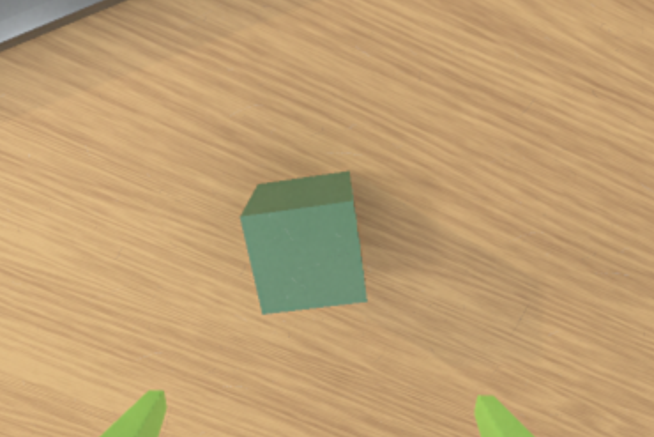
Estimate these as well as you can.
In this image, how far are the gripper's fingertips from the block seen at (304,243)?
8.6 centimetres

